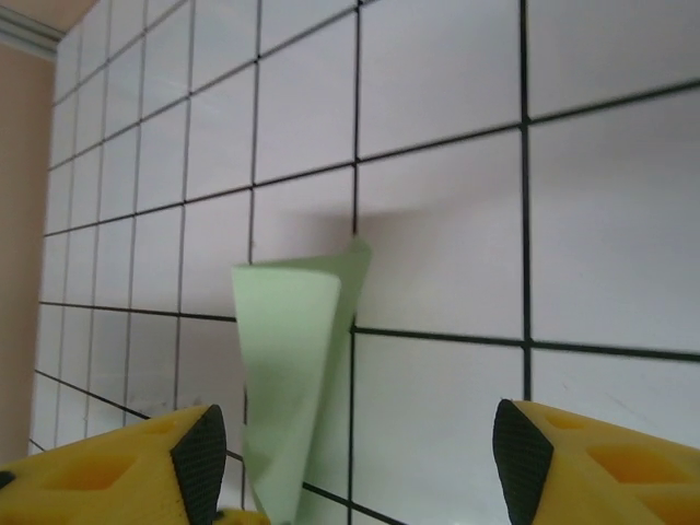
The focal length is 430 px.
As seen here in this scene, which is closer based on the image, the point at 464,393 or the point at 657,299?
the point at 657,299

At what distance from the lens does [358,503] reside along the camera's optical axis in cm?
24.4

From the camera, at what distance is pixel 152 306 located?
413mm

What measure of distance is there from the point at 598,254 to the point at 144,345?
397 mm

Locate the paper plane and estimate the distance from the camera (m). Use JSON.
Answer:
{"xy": [290, 372], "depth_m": 0.240}

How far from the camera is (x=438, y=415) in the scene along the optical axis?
0.709 ft

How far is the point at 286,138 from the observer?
30.4 centimetres

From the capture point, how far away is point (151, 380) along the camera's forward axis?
0.406 metres

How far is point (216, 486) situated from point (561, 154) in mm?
181

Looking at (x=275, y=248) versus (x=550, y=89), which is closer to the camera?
(x=550, y=89)

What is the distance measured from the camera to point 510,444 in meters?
0.085

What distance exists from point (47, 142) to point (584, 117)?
2.540ft

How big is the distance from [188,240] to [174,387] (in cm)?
13.1

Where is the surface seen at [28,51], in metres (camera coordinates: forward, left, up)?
(0.668, 0.500, 0.335)

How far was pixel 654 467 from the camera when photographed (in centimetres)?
6.6

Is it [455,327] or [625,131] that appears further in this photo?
[455,327]

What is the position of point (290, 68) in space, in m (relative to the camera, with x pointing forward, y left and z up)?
(0.306, 0.042, 0.141)

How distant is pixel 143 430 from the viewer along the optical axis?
0.078 m
